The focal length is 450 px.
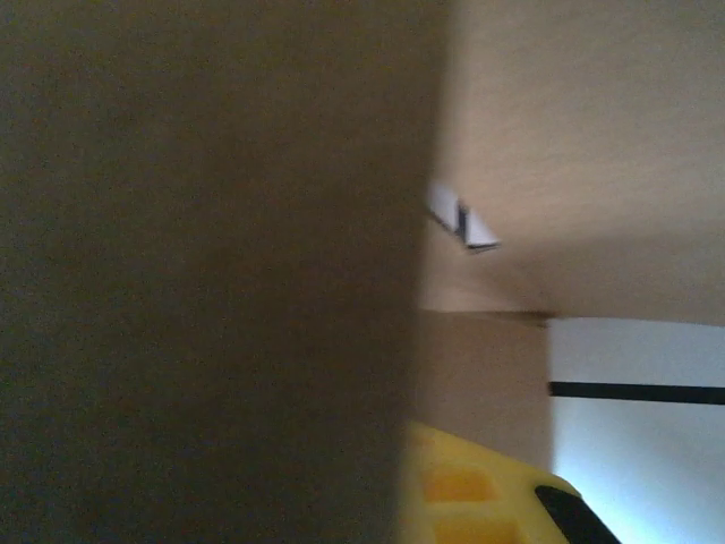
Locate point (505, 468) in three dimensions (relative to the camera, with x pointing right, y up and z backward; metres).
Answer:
(0.022, -0.029, -0.068)

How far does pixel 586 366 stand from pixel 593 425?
15 mm

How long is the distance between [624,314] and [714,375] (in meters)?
0.024

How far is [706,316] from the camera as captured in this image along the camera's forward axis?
0.108 m

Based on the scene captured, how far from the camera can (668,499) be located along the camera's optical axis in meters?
0.103

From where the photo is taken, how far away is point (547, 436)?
12.0 cm

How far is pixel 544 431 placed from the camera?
0.120 meters

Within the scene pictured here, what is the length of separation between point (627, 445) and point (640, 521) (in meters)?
0.017

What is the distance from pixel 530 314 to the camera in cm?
13.3

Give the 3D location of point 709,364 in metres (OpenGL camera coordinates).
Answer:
(0.082, -0.021, -0.104)

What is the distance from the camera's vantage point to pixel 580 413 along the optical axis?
117 mm

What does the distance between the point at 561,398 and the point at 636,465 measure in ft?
0.072

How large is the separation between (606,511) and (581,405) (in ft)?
0.083

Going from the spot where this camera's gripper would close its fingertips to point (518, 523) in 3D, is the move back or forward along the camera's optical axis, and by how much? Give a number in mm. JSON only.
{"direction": "back", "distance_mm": 38}

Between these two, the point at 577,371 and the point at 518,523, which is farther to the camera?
the point at 577,371

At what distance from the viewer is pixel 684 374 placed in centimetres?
10.6

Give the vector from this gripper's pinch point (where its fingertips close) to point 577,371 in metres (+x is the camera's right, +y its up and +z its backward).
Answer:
(0.056, 0.009, -0.026)

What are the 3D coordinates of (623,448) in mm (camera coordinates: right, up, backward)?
(65, -42, -110)

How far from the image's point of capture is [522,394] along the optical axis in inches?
4.95

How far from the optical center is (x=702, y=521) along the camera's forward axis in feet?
0.324
